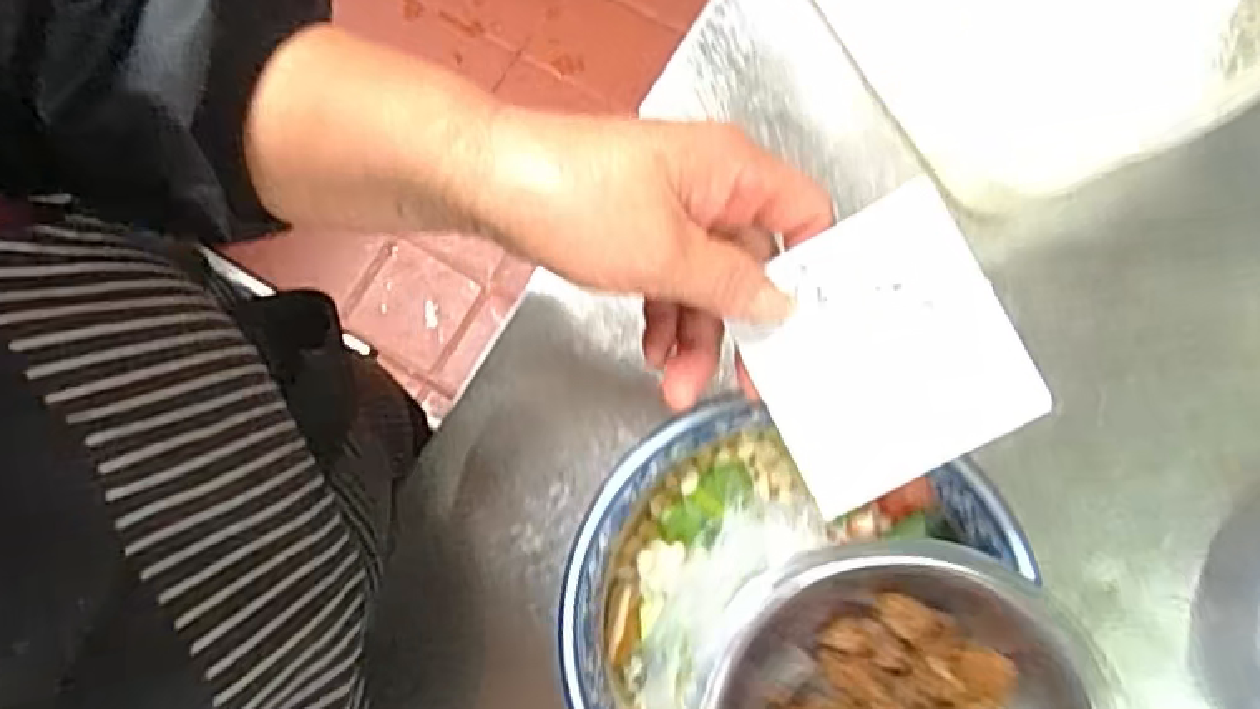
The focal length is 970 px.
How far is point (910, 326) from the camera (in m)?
0.30
